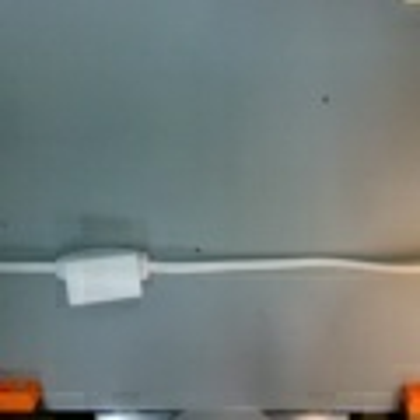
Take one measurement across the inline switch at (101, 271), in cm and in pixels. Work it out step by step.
Physical size ≈ 3.4 cm
Edge pixels: (101, 250), (101, 302)
Size in pixels = 302 - 250 = 52 px
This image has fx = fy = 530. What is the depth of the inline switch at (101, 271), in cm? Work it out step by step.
Depth = focal length · physical size / size in pixels = 530 · 3.4 / 52 = 34.7 cm
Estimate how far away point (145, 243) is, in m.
0.345
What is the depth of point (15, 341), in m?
0.372
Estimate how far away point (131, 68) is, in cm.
30.6
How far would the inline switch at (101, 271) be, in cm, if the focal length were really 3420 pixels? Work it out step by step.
Depth = focal length · physical size / size in pixels = 3420 · 3.4 / 52 = 223.6 cm
